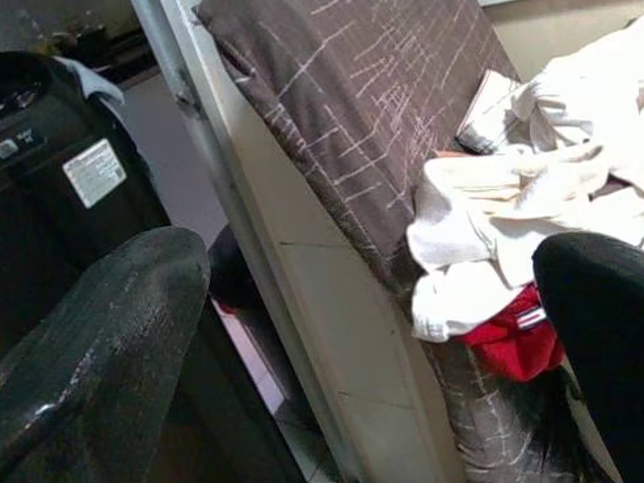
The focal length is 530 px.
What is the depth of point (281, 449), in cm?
88.4
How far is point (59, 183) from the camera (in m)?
0.507
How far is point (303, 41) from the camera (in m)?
0.360
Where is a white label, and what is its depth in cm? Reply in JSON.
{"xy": [95, 169], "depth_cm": 54.3}
